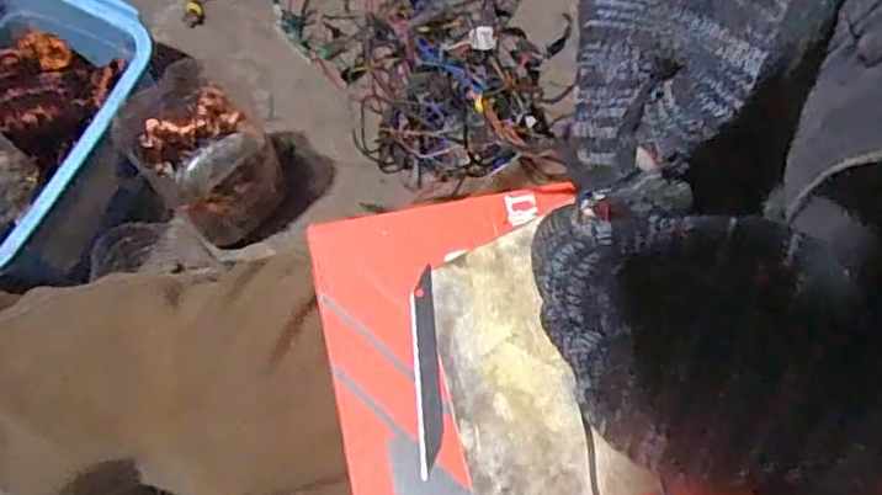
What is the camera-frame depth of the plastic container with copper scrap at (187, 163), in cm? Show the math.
Edge pixels: (139, 91), (262, 222)
Actual span across the view ≈ 17.1 cm
Apparent span = sqrt((262 - 139)^2 + (222 - 91)^2) = 180 px
Focal length ≈ 750 px
Distance = focal length * actual span / apparent span = 750 * 17.1 / 180 = 71.3 cm
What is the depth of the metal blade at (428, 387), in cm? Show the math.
Edge pixels: (422, 274), (434, 464)
Actual span across the view ≈ 7.5 cm
Apparent span = sqrt((434 - 422)^2 + (464 - 274)^2) = 190 px
Distance = focal length * actual span / apparent span = 750 * 7.5 / 190 = 29.6 cm
